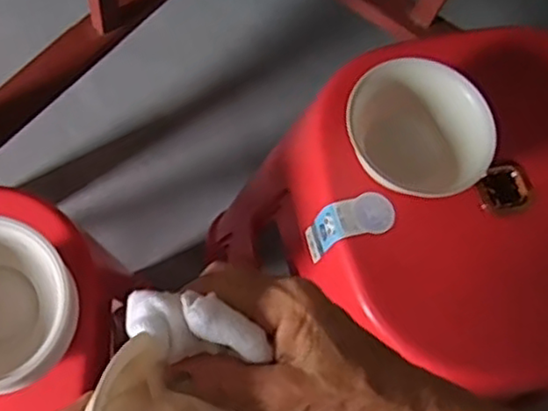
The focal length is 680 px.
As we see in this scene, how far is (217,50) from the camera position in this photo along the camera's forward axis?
4.125ft

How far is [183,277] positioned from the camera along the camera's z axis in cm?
97.7

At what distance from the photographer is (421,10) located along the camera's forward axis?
0.98 m

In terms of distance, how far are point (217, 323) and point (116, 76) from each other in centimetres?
92.7

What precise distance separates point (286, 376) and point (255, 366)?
0.01m

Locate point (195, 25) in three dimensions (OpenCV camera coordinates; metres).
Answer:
(-0.150, -0.344, 1.300)

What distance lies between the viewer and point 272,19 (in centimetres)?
128.3

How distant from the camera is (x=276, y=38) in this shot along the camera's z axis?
1.25 m

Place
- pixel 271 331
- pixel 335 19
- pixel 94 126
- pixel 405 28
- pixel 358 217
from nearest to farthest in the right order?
pixel 271 331, pixel 358 217, pixel 405 28, pixel 94 126, pixel 335 19

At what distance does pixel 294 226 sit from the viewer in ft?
1.97

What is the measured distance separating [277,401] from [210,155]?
841 mm

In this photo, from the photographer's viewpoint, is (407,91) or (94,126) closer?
(407,91)

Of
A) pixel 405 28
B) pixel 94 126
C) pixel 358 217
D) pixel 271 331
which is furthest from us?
pixel 94 126

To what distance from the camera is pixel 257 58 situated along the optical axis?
123.1 centimetres

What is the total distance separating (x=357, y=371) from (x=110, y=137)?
0.91 meters

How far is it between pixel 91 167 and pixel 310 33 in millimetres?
452

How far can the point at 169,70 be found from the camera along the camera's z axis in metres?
1.23

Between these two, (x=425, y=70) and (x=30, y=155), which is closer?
(x=425, y=70)

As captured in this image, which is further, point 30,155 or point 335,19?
point 335,19

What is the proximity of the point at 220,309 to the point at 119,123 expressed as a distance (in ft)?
2.97

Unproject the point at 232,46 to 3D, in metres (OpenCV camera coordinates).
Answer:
(-0.078, -0.292, 1.260)

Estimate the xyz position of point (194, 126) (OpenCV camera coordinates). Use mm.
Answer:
(-136, -134, 1158)

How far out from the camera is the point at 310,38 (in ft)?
4.00
